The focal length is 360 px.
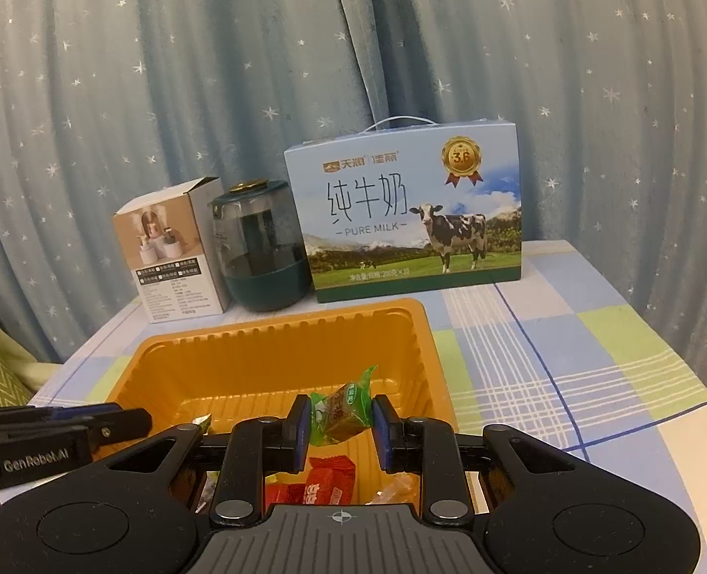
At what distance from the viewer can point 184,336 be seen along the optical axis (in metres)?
0.317

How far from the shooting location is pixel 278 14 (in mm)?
457

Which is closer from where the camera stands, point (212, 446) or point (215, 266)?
point (212, 446)

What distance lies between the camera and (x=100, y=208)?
0.678 meters

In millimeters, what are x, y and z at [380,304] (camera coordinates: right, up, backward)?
(22, -15, -305)

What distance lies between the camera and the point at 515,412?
26.4 cm

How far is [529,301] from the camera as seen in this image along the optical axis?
0.400 m

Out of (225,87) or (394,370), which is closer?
(394,370)

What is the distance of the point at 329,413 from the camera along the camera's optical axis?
137 millimetres

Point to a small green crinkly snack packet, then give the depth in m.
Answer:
(342, 413), 0.134 m

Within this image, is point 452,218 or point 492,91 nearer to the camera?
point 452,218

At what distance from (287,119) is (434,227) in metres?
0.377

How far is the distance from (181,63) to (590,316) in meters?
0.752

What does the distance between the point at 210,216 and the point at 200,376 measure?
0.255 metres

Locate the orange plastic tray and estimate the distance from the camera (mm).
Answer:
[274, 340], 310 mm

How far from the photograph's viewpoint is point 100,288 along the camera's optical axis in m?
0.767

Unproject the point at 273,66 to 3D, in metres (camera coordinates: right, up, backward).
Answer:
(-0.145, 0.417, -0.587)

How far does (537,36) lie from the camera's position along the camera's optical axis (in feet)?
1.490

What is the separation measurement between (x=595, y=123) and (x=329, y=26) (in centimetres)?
48.3
